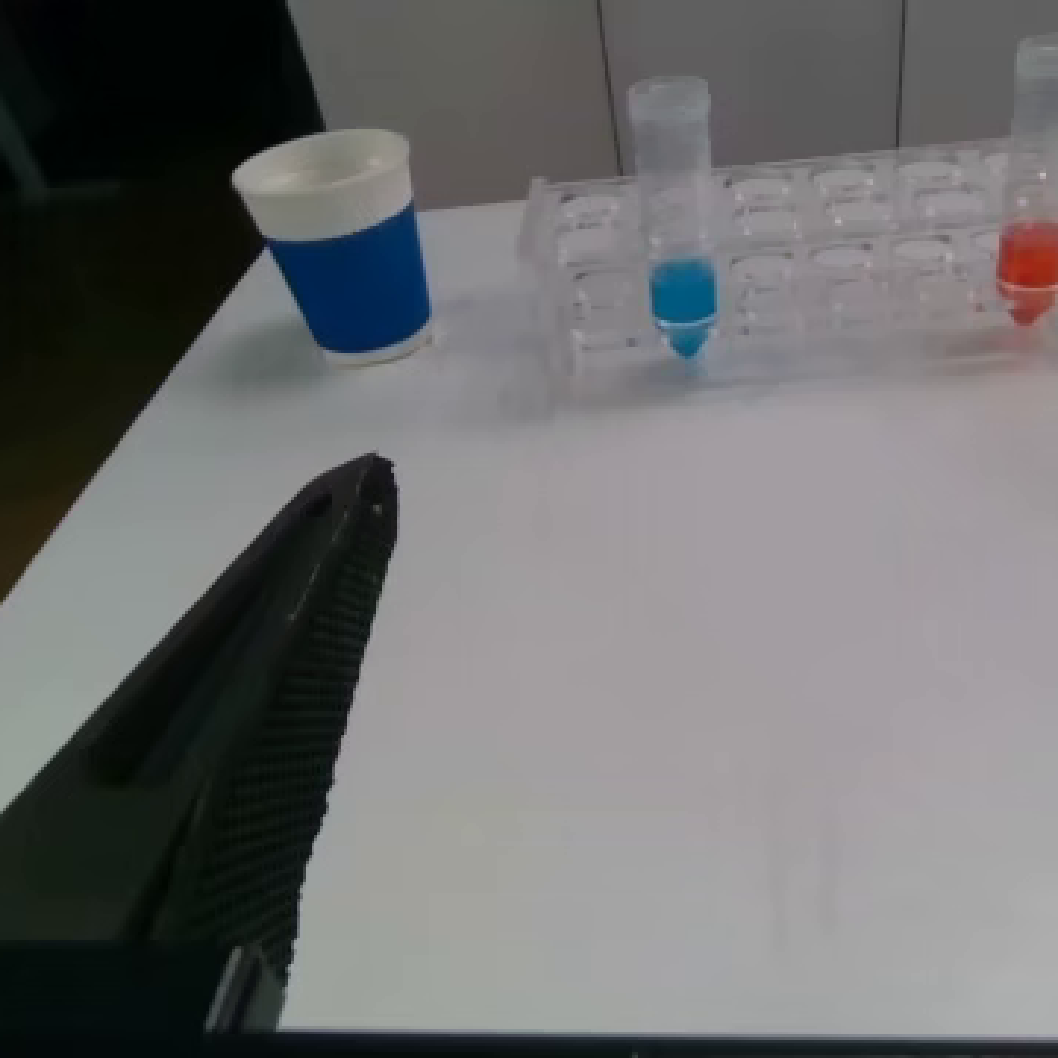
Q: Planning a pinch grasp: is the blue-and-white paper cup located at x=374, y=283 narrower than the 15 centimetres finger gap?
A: yes
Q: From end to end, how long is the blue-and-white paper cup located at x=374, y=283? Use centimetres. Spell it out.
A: eleven centimetres
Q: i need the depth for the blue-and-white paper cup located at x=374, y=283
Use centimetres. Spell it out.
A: forty-four centimetres
